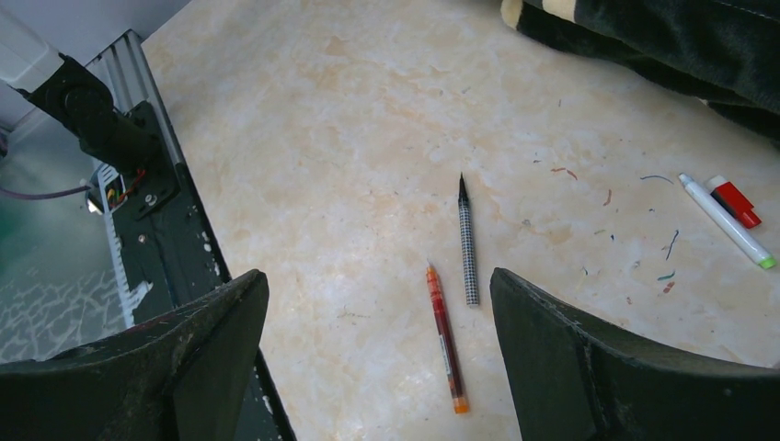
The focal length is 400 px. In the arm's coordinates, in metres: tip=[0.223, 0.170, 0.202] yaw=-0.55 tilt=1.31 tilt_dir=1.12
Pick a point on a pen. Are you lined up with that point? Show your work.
Pen: at (440, 311)
Where the gripper would land if it went straight down: (461, 343)
Error right in the picture ~ -0.014 m
Error up in the picture ~ 0.024 m
Picture right, in the arm's axes = (cos(yaw), sin(yaw)) = (cos(-0.55), sin(-0.55)) = (0.853, -0.523)
Picture up, in the arm's axes = (-sin(yaw), cos(yaw)) = (0.523, 0.853)
Move = error right * picture right + error up * picture up = -0.014 * (0.853, -0.523) + 0.024 * (0.523, 0.853) = (0.001, 0.028) m
Target = tip + move = (0.223, 0.170) + (0.001, 0.028) = (0.224, 0.198) m
Distance to move = sqrt(0.001**2 + 0.028**2) = 0.028 m
Lined up (within 0.02 m)? 0.028 >= 0.02, so no
